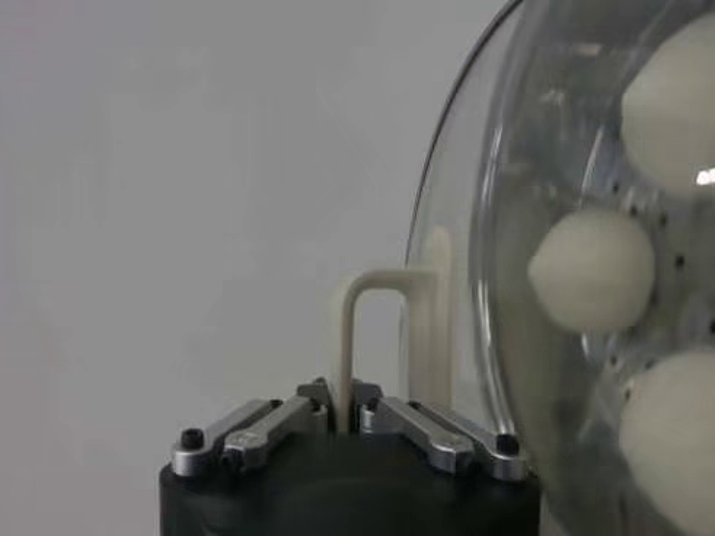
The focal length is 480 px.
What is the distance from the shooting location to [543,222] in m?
0.296

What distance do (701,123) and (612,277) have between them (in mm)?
94

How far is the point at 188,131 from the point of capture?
0.469 metres

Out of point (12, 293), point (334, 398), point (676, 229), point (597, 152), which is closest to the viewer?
point (334, 398)

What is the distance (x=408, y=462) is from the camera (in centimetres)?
15.7

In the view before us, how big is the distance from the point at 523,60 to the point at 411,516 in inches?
9.18

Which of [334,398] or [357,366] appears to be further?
[357,366]

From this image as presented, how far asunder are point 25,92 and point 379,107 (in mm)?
359

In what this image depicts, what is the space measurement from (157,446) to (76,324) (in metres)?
0.146

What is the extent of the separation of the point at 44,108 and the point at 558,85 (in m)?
0.467

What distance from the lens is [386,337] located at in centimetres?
48.6

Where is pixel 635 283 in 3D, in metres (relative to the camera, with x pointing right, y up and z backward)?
(0.145, -0.008, -0.263)

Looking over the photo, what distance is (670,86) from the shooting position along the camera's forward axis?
198 mm

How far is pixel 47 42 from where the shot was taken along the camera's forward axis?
45.7cm

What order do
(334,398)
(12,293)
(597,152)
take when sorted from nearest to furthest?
(334,398)
(597,152)
(12,293)

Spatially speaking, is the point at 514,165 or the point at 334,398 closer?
the point at 334,398

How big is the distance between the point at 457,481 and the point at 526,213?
0.627 ft

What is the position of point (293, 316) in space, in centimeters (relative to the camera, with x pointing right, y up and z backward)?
(-6.5, -4.9, -47.5)

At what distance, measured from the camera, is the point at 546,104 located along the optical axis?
0.274 metres

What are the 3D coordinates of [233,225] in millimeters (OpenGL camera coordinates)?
(-125, 43, -472)

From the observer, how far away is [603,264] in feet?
0.880

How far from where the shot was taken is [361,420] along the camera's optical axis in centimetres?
21.1
